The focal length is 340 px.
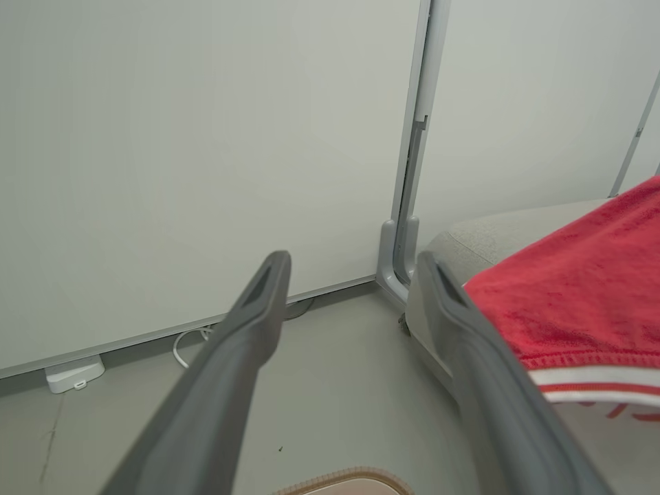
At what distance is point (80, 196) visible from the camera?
0.56m

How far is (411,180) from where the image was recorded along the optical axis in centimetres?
82.4

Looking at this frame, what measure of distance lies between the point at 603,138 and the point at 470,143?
0.59 meters

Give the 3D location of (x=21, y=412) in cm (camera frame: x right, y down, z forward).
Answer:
(-55.3, 29.8, 64.0)

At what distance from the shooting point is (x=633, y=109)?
3.304ft

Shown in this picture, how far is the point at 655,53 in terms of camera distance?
0.92 metres

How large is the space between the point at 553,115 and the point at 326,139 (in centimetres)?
69.9

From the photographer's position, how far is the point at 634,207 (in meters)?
0.14

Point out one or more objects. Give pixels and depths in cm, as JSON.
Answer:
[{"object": "hanging clothing", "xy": [612, 295], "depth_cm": 13.2}]

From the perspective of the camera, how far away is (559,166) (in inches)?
39.56

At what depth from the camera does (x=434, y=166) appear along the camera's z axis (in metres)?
0.83

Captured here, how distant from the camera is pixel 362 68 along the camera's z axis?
0.64 metres

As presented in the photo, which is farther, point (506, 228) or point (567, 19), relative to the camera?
point (567, 19)

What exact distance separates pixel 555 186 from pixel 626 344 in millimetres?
1149

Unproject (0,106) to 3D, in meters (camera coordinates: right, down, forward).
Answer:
(-0.443, -0.189, 0.468)

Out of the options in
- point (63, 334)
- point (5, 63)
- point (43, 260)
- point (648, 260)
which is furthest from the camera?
point (63, 334)

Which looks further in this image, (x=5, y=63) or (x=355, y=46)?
(x=355, y=46)

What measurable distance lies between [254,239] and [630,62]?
1225mm
